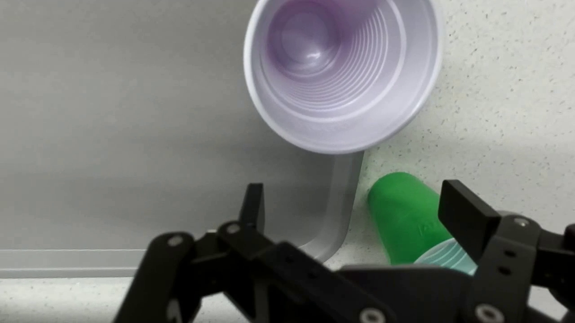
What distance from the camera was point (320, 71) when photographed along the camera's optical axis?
0.262 metres

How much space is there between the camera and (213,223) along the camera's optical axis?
1.037ft

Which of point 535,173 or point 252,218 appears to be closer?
point 252,218

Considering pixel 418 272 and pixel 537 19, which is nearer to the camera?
pixel 418 272

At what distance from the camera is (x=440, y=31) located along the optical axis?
148 mm

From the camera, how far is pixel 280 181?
30.5cm

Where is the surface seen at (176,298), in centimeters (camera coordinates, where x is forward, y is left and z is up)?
(8.7, 3.0, -3.7)

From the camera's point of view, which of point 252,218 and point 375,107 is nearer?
point 252,218

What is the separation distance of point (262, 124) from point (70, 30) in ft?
0.505

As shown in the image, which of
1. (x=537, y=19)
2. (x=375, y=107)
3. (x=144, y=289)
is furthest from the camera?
(x=537, y=19)

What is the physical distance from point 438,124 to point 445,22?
0.089 metres

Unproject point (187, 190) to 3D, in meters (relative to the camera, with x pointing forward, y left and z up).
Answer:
(0.298, 0.093, -0.030)

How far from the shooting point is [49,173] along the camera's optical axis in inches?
10.90

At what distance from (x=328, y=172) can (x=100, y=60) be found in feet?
0.678

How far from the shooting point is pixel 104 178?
0.284m

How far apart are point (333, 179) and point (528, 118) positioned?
0.641ft

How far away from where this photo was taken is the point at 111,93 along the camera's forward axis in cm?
25.5

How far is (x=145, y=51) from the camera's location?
0.246 m

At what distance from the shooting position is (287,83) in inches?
9.83

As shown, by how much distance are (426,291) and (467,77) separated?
0.258 m

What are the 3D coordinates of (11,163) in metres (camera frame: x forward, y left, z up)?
(0.269, 0.229, -0.004)

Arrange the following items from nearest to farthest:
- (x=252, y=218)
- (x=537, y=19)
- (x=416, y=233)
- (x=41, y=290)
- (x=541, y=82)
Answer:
(x=252, y=218), (x=416, y=233), (x=537, y=19), (x=541, y=82), (x=41, y=290)

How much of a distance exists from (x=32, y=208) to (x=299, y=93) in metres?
0.257
